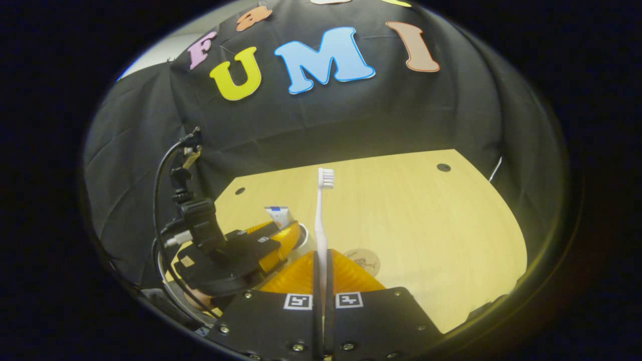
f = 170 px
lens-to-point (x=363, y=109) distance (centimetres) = 51.4
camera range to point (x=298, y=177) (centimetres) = 62.2
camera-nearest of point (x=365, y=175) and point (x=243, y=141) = point (x=365, y=175)
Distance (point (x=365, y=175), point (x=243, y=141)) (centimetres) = 61.7
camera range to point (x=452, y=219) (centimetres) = 27.5
